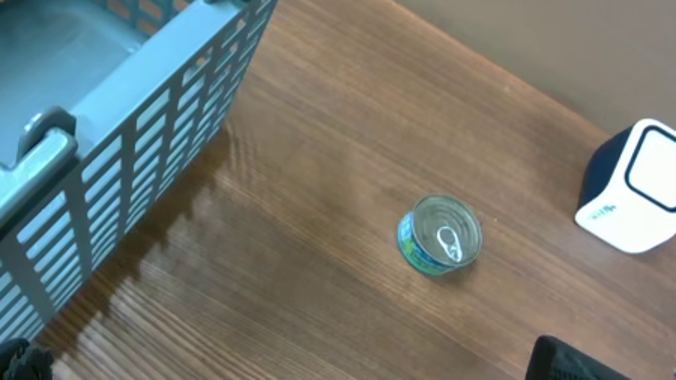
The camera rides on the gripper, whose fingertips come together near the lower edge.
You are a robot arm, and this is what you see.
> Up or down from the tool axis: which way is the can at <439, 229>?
down
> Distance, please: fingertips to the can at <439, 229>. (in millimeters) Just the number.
404
